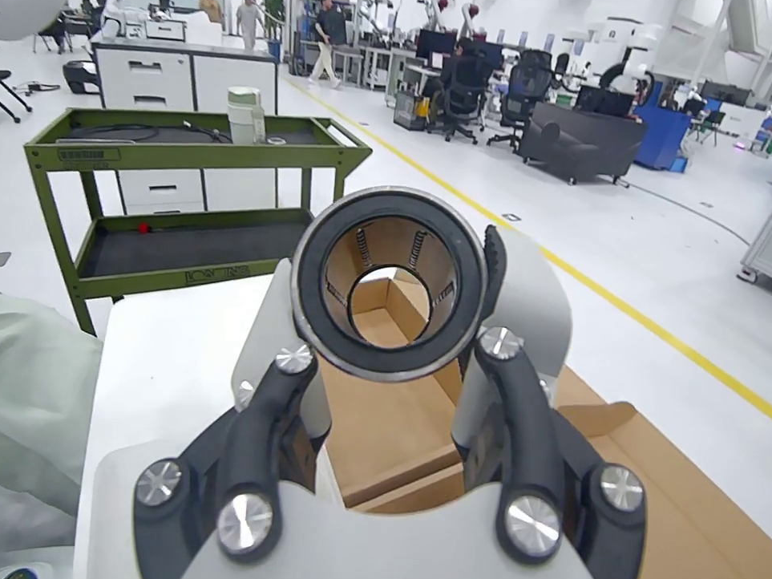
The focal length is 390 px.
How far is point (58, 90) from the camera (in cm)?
392.7
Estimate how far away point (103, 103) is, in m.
1.56
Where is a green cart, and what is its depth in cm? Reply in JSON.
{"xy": [128, 254], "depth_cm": 105.4}
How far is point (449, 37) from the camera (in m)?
4.60
